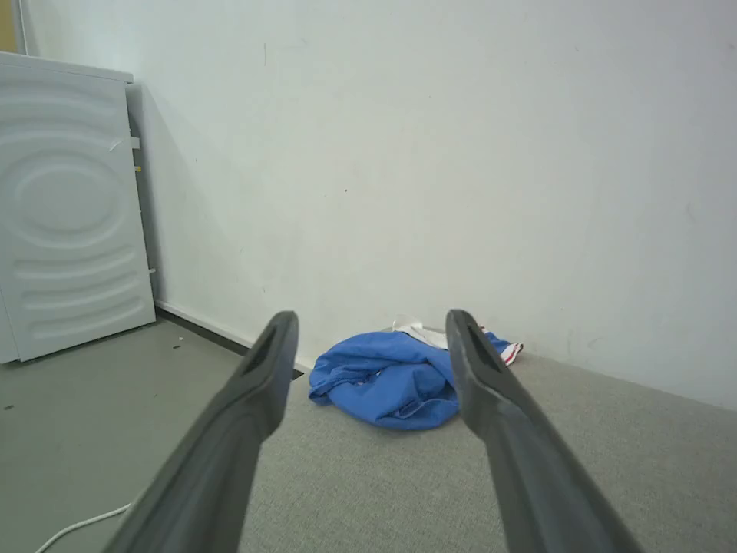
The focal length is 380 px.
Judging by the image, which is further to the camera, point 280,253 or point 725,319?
point 280,253

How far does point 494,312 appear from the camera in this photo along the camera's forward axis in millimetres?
743

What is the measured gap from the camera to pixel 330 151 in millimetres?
896

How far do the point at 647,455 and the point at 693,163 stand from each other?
42.1cm

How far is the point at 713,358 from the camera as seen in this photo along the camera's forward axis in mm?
543

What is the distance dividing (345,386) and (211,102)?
3.375 ft

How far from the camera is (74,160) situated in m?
1.187

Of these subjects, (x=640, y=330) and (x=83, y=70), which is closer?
(x=640, y=330)

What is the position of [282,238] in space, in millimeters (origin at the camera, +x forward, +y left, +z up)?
(1063, 235, 104)

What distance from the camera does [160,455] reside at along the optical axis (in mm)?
860

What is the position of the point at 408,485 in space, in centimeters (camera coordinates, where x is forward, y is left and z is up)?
(32.4, -3.4, -17.7)

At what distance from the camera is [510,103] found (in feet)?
2.096

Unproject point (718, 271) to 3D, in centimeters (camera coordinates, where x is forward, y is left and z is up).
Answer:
(51.7, -50.6, 0.7)

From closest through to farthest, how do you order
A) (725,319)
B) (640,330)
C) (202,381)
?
1. (725,319)
2. (640,330)
3. (202,381)

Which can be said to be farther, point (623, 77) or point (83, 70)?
point (83, 70)

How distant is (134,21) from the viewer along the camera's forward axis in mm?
1268

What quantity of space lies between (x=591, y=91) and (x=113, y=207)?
142.1 centimetres

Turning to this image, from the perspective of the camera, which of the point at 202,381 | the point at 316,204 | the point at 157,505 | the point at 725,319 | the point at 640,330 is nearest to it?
the point at 157,505

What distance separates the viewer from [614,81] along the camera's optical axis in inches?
21.34

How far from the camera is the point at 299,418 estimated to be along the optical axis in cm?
42.2

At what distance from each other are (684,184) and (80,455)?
126.8 centimetres

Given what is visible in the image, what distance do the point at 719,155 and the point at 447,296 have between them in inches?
19.31

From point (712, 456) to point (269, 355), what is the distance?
0.455 m
